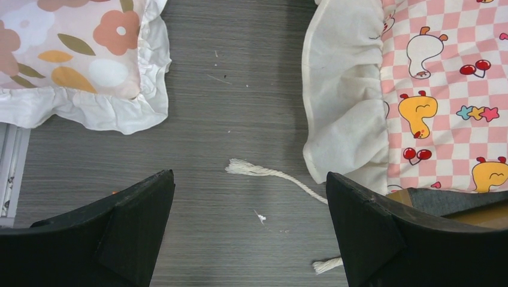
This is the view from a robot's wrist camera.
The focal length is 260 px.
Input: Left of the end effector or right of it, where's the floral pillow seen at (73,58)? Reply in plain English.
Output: My answer: left.
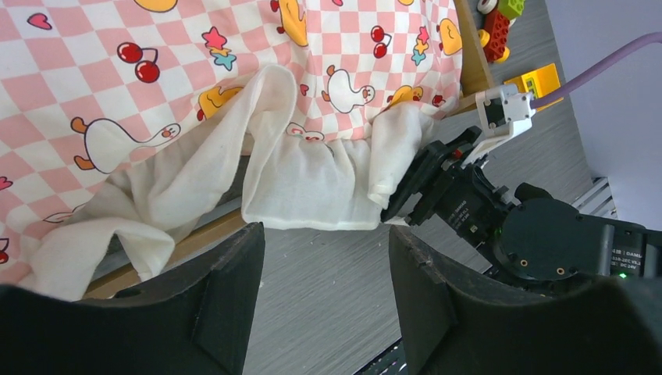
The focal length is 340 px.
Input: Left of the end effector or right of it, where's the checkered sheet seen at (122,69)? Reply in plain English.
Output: My answer: left.
